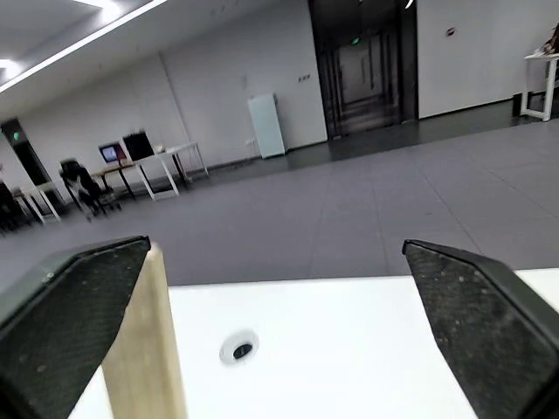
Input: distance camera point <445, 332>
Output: About 77 millimeters
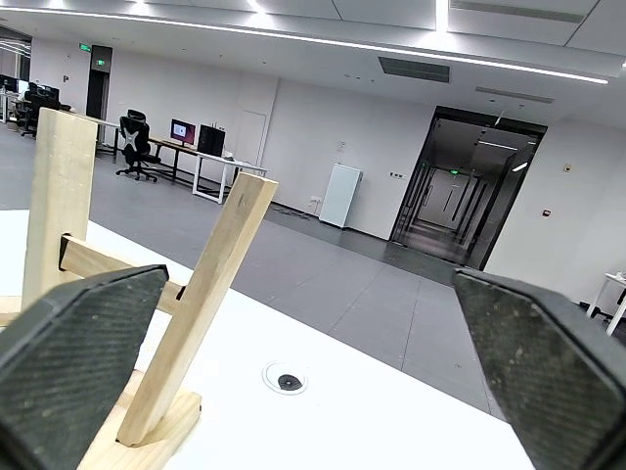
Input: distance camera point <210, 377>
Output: About 328 millimeters
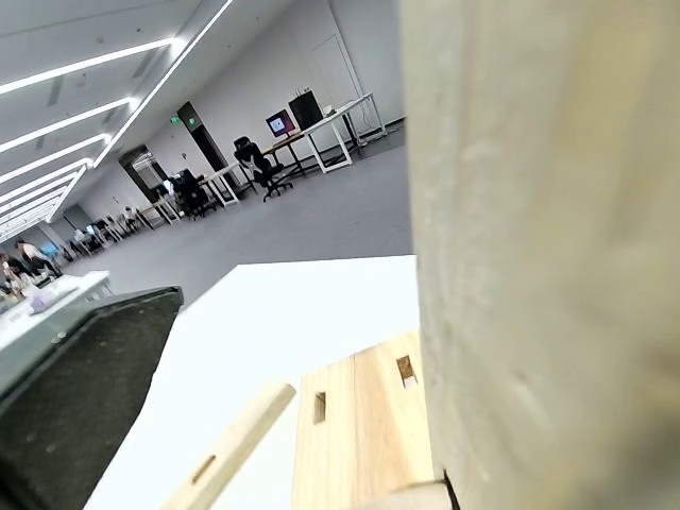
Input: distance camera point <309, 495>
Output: About 223 millimeters
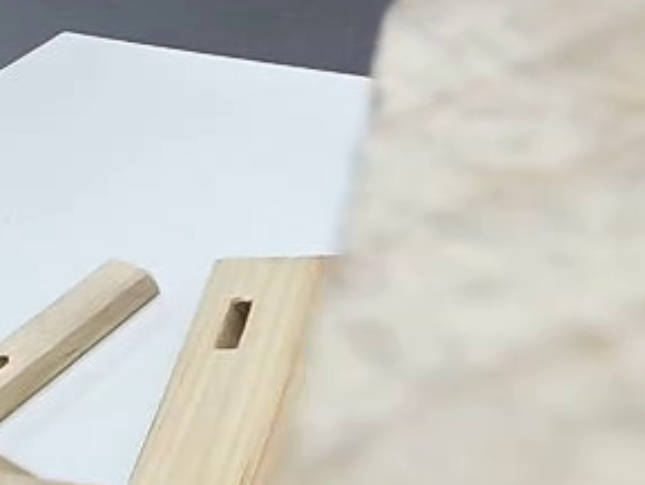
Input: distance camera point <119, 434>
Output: About 318 millimeters
